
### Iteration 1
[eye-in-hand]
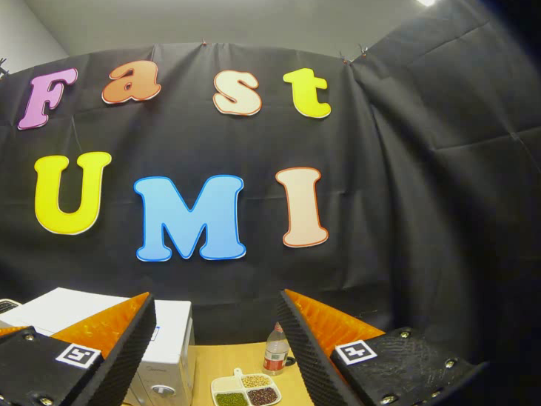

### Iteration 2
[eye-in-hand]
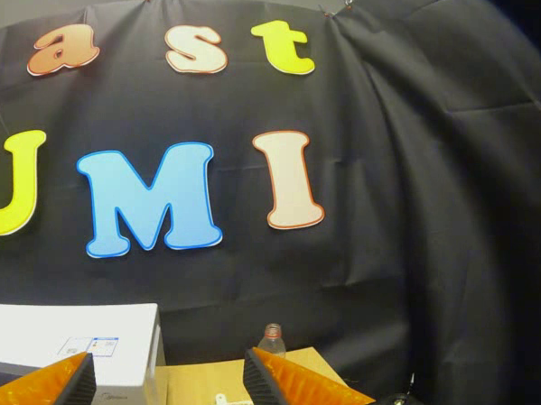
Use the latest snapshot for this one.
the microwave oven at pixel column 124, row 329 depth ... 38.2cm.
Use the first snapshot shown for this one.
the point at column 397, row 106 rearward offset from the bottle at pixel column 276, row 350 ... 29.7cm.
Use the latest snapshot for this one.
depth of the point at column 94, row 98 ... 62.1cm.
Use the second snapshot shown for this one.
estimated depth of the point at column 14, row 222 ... 49.4cm.
